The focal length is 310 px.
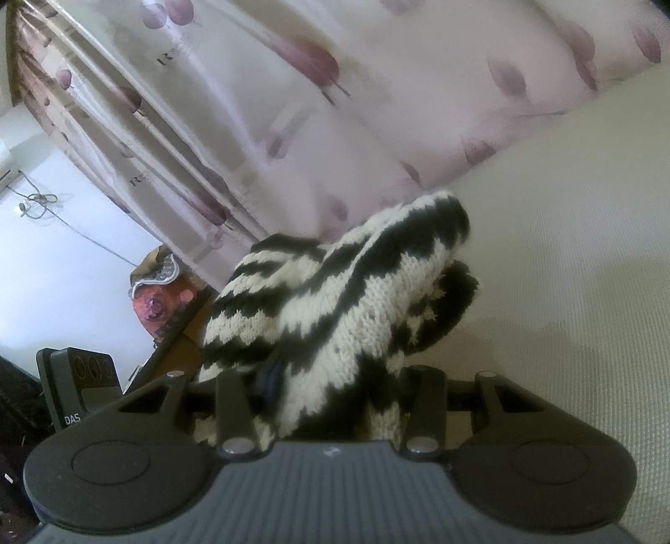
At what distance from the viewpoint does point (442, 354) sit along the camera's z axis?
257 millimetres

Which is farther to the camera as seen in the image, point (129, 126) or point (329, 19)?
point (129, 126)

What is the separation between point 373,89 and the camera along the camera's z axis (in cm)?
46.5

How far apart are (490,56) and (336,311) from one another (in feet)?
1.713

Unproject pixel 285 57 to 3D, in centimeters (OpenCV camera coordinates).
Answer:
(-7.8, -39.3, 44.6)

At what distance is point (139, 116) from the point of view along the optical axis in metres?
0.719

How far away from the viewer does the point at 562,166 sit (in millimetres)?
284

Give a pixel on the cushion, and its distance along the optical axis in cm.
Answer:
[565,251], 21.4 cm

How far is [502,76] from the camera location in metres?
0.372

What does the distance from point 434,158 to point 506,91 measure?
0.194 metres

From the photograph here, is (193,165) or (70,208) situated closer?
(193,165)

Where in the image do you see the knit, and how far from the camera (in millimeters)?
[335, 305], 92 millimeters

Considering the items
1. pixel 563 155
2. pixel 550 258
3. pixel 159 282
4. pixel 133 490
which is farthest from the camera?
pixel 159 282

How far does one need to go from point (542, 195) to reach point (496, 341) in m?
0.197

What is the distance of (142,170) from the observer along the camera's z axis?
40.50 inches

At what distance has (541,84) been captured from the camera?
34.4 centimetres

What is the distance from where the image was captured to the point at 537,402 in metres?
0.063

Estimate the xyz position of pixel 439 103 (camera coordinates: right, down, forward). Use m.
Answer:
(0.189, -0.303, 0.456)

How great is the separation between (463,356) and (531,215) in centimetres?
18.0
